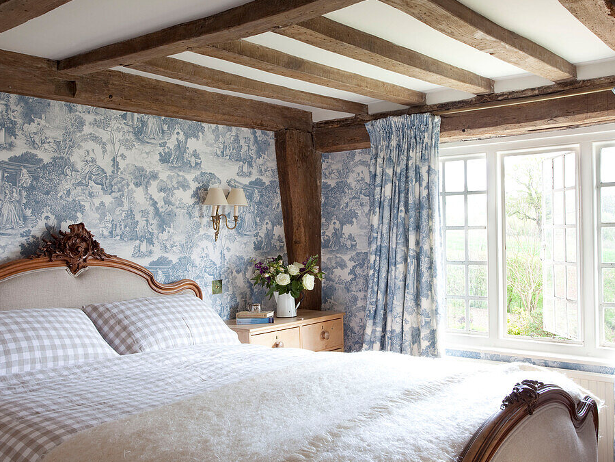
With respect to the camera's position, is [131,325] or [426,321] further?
[426,321]

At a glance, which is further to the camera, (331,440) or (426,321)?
(426,321)

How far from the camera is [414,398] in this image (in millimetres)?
2088

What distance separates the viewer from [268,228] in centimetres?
445

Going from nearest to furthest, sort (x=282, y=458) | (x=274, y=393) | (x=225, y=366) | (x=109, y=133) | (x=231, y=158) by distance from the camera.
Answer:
(x=282, y=458) → (x=274, y=393) → (x=225, y=366) → (x=109, y=133) → (x=231, y=158)

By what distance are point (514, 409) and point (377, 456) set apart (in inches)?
21.7

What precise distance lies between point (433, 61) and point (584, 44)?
775 mm

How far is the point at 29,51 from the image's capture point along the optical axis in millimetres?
2926

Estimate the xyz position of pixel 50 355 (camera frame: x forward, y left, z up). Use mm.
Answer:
(2592, 1166, -564)

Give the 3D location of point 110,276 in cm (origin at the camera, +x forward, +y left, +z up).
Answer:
(334, 115, -26)

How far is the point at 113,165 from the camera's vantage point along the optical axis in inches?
137

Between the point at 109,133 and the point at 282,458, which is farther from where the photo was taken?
the point at 109,133

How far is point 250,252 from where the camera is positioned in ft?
14.1

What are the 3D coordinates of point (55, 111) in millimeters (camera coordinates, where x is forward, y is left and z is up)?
(3208, 1413, 665)

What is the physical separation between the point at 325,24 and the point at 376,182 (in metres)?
1.78

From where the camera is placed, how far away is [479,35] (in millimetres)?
2574

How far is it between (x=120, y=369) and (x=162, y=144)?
1.65 m

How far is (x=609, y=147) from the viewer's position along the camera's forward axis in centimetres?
360

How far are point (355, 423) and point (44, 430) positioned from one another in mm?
993

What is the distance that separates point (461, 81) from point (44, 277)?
2.60m

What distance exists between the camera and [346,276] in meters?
4.51

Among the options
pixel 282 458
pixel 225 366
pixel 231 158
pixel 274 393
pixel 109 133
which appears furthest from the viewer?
pixel 231 158

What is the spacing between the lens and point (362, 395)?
2132mm
